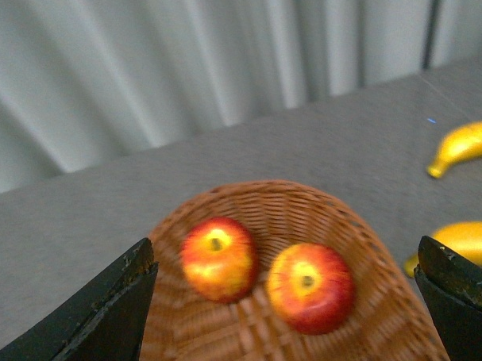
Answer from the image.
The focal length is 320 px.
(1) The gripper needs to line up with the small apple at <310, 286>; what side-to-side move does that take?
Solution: right: 3.6 centimeters
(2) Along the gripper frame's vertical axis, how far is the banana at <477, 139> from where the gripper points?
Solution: down: 7.6 centimeters
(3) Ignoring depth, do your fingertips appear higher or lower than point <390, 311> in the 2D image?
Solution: higher
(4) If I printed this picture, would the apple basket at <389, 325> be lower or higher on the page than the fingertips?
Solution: lower
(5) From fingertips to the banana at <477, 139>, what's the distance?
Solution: 36.9 centimeters
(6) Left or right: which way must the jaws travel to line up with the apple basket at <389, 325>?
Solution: right
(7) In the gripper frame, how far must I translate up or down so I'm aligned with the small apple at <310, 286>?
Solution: down: 12.3 centimeters
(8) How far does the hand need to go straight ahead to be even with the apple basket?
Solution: 6.9 centimeters
